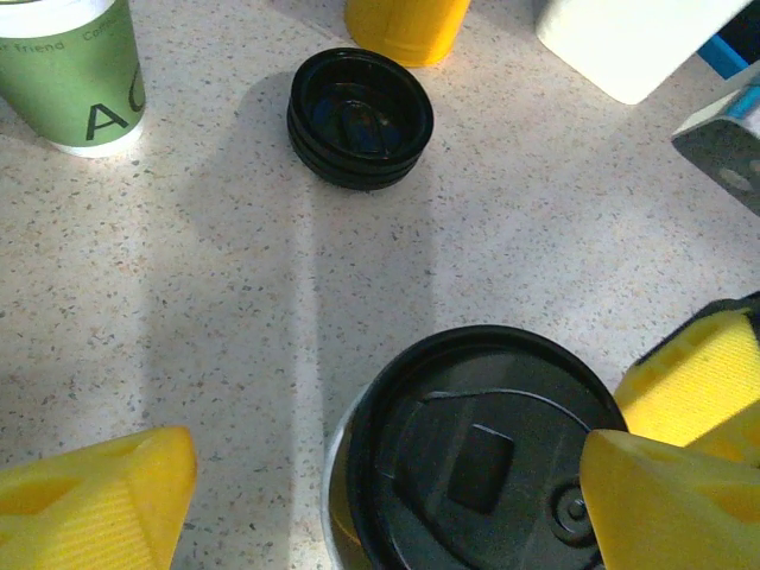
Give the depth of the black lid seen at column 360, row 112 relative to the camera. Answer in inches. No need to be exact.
12 inches
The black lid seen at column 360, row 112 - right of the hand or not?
no
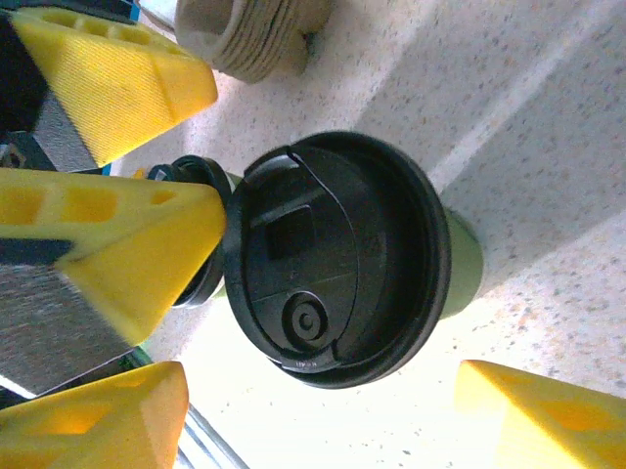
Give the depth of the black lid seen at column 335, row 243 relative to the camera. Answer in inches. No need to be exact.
5 inches
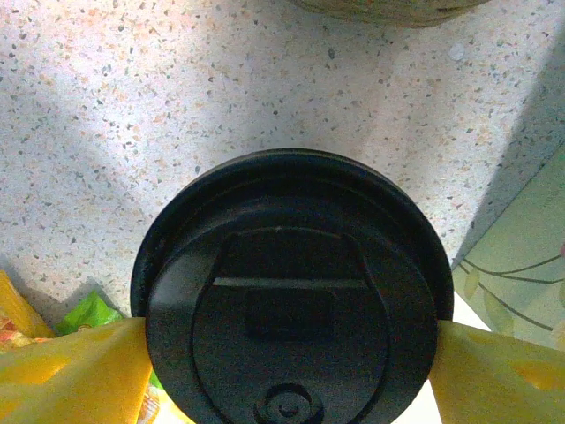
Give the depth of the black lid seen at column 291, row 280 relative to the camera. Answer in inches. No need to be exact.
3 inches
